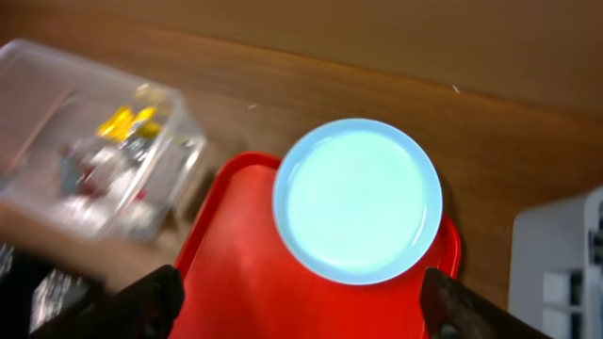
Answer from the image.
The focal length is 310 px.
the light blue plate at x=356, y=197 sideways correction - 7 centimetres to the right
the red tray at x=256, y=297 sideways correction - 5 centimetres to the left
gripper approach distance the red tray - 19 centimetres
